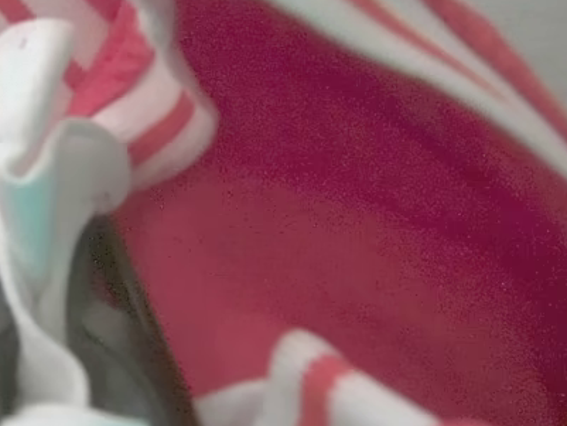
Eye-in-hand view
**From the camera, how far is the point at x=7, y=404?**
Maybe 2.7 inches.

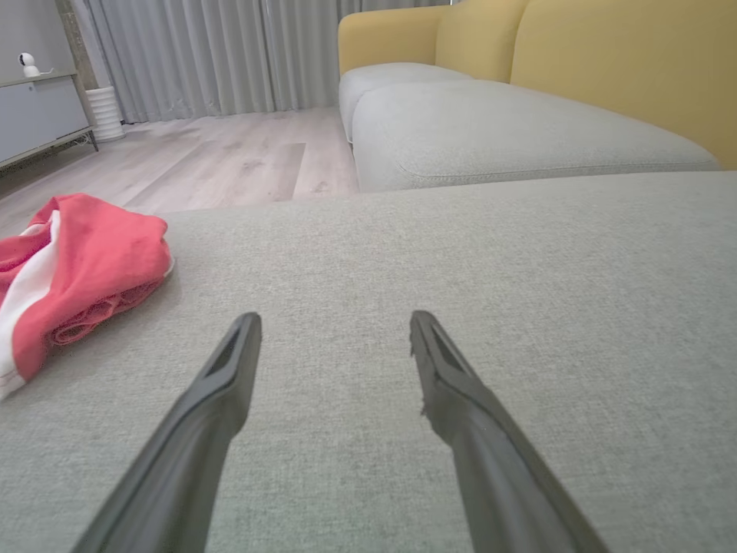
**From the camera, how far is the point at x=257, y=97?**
Maybe 132.6 inches.

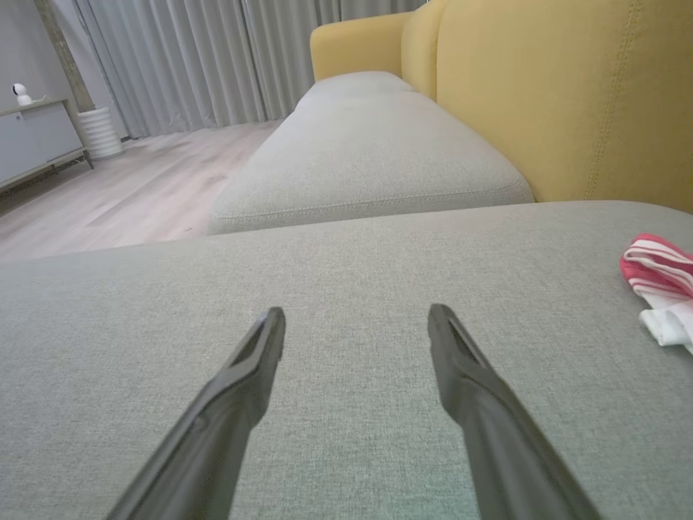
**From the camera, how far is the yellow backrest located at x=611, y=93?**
Maybe 17.3 inches.

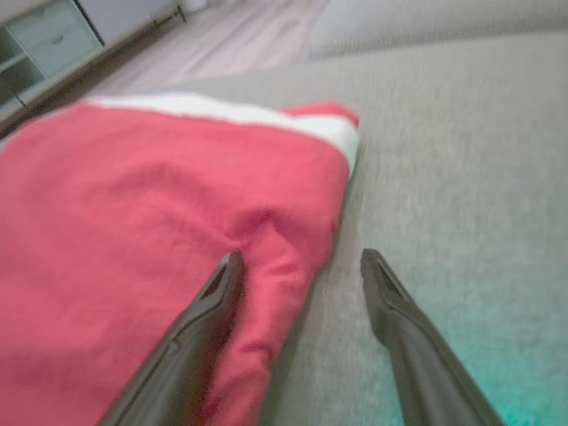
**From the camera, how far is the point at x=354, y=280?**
Maybe 4.1 inches.

